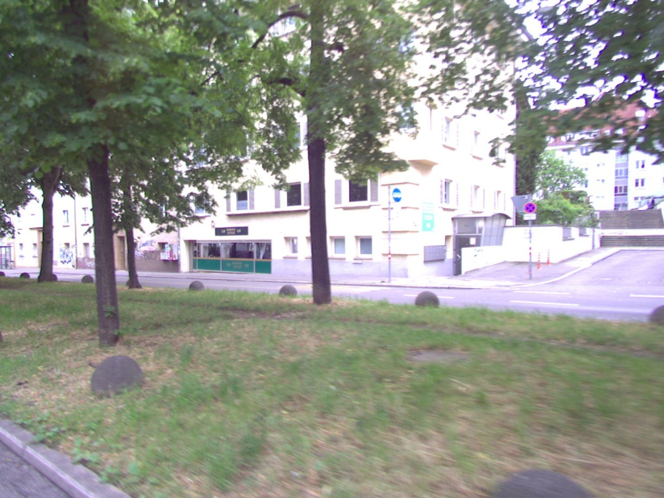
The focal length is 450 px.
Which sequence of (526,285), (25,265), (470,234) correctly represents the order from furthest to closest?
(25,265) > (470,234) > (526,285)

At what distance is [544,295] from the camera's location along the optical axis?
13467 mm

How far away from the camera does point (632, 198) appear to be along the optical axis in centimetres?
7597

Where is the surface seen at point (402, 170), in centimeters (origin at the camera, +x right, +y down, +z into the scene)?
(112, -124, 745)

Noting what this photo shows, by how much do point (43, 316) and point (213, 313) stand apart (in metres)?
3.45

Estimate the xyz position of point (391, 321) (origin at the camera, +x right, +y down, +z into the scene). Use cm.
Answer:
(92, 110, 721)

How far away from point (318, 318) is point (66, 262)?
40.7 meters

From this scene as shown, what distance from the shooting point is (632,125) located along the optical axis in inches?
290

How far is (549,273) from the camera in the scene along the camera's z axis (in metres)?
20.0

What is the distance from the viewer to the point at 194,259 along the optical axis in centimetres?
2937

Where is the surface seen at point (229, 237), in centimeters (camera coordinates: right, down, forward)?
(-610, -65, 2649)

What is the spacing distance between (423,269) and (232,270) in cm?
1137

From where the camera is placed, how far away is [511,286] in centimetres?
1639

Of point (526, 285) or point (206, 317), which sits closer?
point (206, 317)

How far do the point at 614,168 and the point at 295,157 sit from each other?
282 feet

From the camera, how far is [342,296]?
1084 centimetres

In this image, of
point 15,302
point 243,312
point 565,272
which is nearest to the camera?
point 243,312

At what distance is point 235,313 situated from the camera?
8784 mm

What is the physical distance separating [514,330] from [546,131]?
2.57 m

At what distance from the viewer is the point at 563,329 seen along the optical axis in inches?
244

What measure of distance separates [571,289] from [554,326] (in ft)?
32.0

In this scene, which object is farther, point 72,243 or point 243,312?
point 72,243

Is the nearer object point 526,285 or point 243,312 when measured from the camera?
point 243,312
